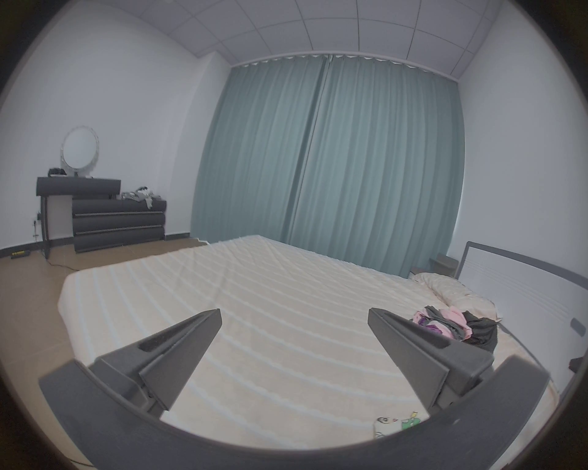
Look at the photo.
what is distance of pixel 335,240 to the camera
5.2 ft
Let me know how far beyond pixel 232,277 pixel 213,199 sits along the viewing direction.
4.3 ft
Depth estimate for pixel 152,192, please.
5.5 ft
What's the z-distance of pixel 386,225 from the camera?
4.6 ft
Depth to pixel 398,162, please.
4.3 ft
